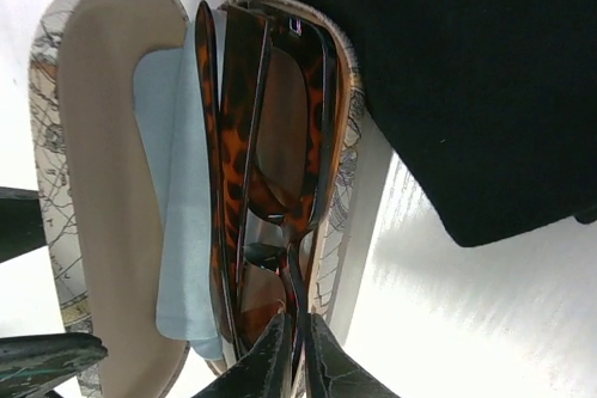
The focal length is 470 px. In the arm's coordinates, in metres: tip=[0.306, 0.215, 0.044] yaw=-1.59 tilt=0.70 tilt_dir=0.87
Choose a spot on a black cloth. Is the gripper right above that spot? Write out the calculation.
Black cloth: at (528, 99)
Spot straight below the gripper: (329, 295)
Offset right in the picture ≈ 0.053 m
Offset up in the picture ≈ 0.069 m
Picture right, in the arm's axes = (cos(yaw), sin(yaw)) = (cos(-1.59), sin(-1.59)) = (-0.019, -1.000)
Picture up, in the arm's axes = (-sin(yaw), cos(yaw)) = (1.000, -0.019)
Move = offset right · picture right + offset up · picture up = 0.053 · (-0.019, -1.000) + 0.069 · (1.000, -0.019) = (0.068, -0.054) m
New position = tip + move = (0.306, 0.215) + (0.068, -0.054) = (0.374, 0.161) m
Length of the move = √(0.068² + (-0.054)²) = 0.087 m
Lined up (within 0.02 m)? 0.087 ≥ 0.02, so no
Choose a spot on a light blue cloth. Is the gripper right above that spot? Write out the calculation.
Light blue cloth: at (166, 81)
Spot straight below the gripper: (329, 295)
Offset right in the picture ≈ -0.049 m
Offset up in the picture ≈ 0.069 m
Picture right, in the arm's axes = (cos(yaw), sin(yaw)) = (cos(-1.59), sin(-1.59)) = (-0.019, -1.000)
Picture up, in the arm's axes = (-sin(yaw), cos(yaw)) = (1.000, -0.019)
Move = offset right · picture right + offset up · picture up = -0.049 · (-0.019, -1.000) + 0.069 · (1.000, -0.019) = (0.070, 0.048) m
New position = tip + move = (0.306, 0.215) + (0.070, 0.048) = (0.376, 0.263) m
Length of the move = √(0.070² + 0.048²) = 0.085 m
Lined up (within 0.02 m)? 0.085 ≥ 0.02, so no
